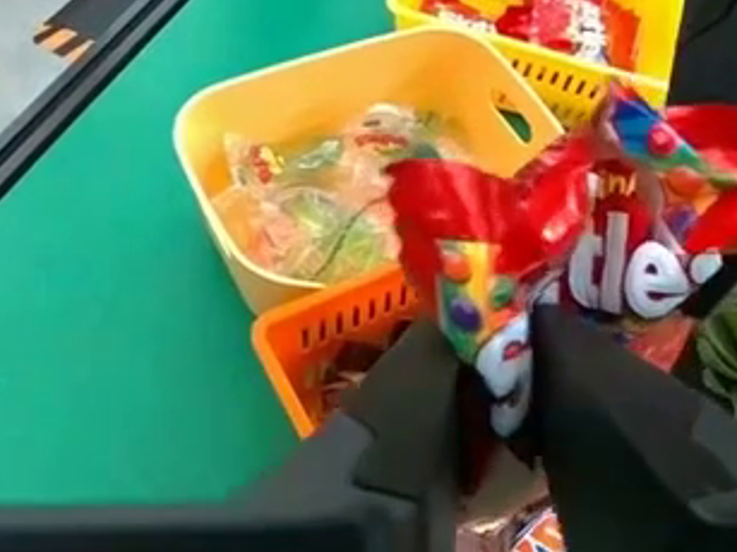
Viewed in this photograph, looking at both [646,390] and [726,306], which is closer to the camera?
[646,390]

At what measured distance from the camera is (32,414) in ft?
1.01

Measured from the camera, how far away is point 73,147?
37.5 cm

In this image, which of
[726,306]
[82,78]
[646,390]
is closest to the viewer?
[646,390]

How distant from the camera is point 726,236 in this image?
97 millimetres

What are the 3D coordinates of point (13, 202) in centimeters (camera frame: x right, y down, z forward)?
(-15.8, -3.3, 35.6)

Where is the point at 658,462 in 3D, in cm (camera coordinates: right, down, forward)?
(2.4, 1.6, 6.5)

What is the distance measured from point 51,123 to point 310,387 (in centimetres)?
19.3

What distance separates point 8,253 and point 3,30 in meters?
1.40

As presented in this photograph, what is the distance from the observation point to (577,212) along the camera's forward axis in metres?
0.10

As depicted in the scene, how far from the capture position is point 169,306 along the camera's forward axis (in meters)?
0.34

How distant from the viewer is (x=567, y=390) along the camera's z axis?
0.280 ft

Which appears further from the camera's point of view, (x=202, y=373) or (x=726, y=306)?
(x=202, y=373)

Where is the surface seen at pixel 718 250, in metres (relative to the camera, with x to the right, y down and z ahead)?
(0.045, -0.003, 0.098)

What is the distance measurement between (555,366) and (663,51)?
36.7cm

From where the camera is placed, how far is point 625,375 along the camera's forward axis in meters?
0.08

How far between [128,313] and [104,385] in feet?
0.11

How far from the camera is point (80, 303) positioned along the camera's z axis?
335 millimetres

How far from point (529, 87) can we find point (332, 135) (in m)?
0.10

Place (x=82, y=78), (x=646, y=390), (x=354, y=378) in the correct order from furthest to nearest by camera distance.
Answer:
(x=82, y=78) → (x=354, y=378) → (x=646, y=390)

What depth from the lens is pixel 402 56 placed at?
0.36 m

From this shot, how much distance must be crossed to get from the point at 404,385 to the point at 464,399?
16 millimetres

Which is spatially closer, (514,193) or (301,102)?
(514,193)
